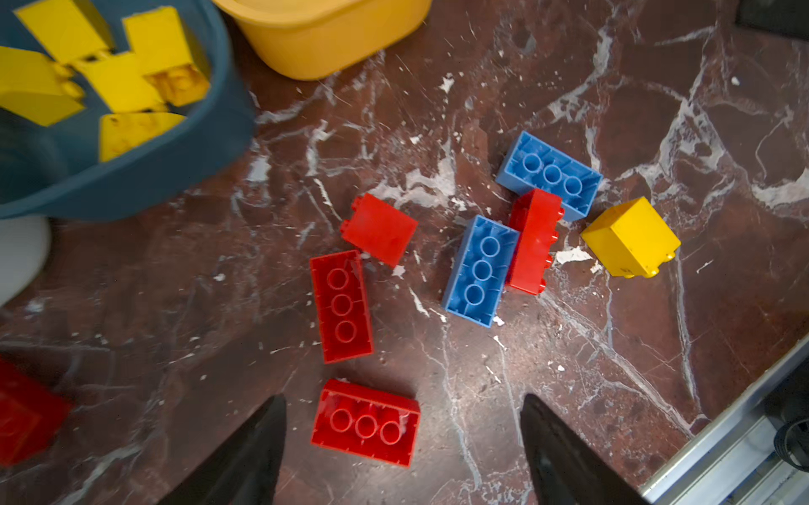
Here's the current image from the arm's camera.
Input: If the gripper must move away from the yellow brick @ <633, 243>, should it shift right or left in this view? Return JSON.
Output: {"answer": "left"}
Input: In a copy of this image mirrored top-to-bottom, is the yellow brick @ <633, 243> to the left or right of the red lego @ <366, 421>? Return JSON.
Output: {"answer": "right"}
Input: Using the usual image convention with the origin at the top-left corner, which has a greater row index: the yellow brick @ <633, 243> or the red lego @ <366, 421>? Return JSON.
Output: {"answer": "the red lego"}
